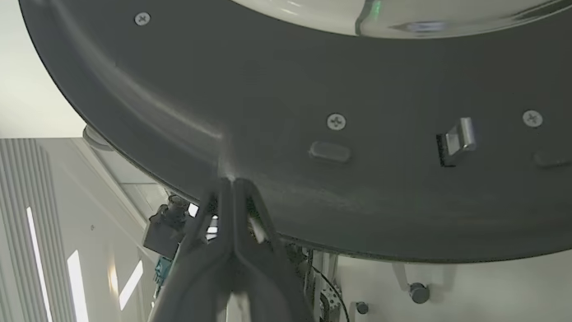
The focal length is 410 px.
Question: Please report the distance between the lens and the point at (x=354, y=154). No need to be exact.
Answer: It's about 0.14 metres away.

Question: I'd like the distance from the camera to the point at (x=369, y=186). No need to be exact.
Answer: Estimated at 0.13 metres.

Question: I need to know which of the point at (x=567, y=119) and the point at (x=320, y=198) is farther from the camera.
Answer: Probably the point at (x=567, y=119).

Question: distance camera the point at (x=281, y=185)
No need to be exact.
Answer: The depth is 0.13 metres.

